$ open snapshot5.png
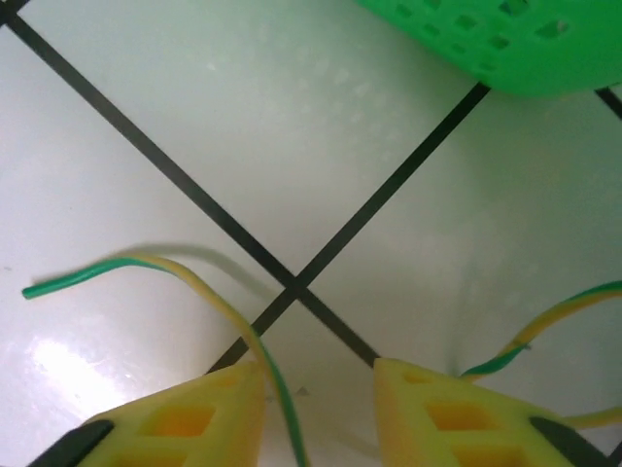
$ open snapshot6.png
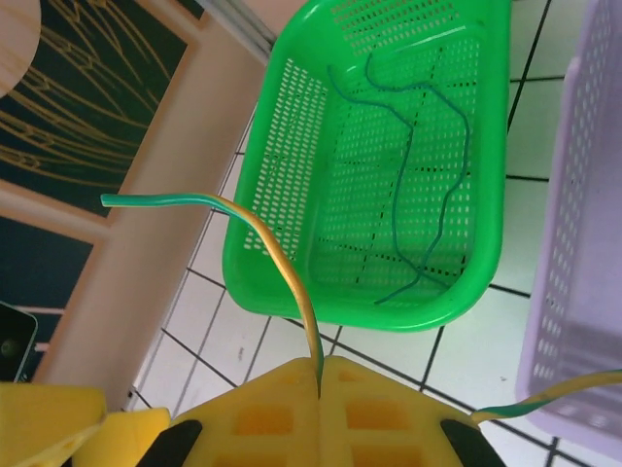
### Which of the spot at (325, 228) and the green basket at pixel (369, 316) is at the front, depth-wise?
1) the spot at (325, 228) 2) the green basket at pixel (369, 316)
2

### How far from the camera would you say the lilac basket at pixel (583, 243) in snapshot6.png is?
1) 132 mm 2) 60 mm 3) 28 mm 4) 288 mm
4

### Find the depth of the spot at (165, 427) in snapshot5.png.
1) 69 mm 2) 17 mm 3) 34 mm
1

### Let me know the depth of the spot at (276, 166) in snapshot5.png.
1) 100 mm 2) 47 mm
1

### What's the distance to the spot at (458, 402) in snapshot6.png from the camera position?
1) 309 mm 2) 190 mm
1

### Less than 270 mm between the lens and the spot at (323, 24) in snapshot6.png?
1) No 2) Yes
1

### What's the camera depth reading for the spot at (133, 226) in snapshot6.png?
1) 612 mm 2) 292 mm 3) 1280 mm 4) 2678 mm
1

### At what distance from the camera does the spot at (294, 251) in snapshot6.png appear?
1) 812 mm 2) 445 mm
2

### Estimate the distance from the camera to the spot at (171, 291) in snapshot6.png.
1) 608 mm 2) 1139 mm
1

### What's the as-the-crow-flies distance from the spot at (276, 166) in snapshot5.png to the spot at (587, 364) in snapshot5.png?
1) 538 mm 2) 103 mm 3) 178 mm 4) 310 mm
2

